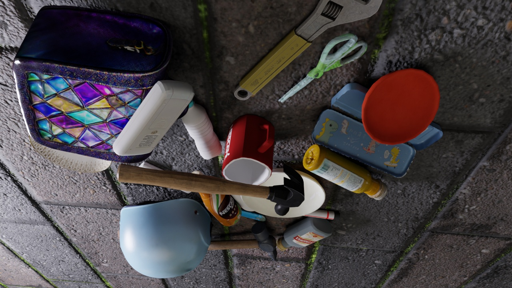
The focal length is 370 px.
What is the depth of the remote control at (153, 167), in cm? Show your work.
Edge pixels: (141, 163), (191, 191)
Physical size across the line of sight ~ 12.8 cm
Apparent size = sqrt((191 - 141)**2 + (191 - 163)**2) = 57 px
Depth = focal length * physical size / apparent size = 370 * 12.8 / 57 = 83.1 cm
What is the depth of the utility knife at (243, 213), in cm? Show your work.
Edge pixels: (206, 207), (265, 217)
Physical size across the line of sight ~ 14.8 cm
Apparent size = sqrt((265 - 206)**2 + (217 - 207)**2) = 60 px
Depth = focal length * physical size / apparent size = 370 * 14.8 / 60 = 91.3 cm
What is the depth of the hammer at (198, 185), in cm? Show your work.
Edge pixels: (118, 180), (302, 184)
Physical size across the line of sight ~ 30.6 cm
Apparent size = sqrt((302 - 118)**2 + (184 - 180)**2) = 184 px
Depth = focal length * physical size / apparent size = 370 * 30.6 / 184 = 61.5 cm
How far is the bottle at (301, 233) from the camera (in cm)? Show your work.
Edge pixels: (277, 246), (330, 222)
Physical size across the line of sight ~ 14.8 cm
Apparent size = sqrt((330 - 277)**2 + (246 - 222)**2) = 58 px
Depth = focal length * physical size / apparent size = 370 * 14.8 / 58 = 94.4 cm
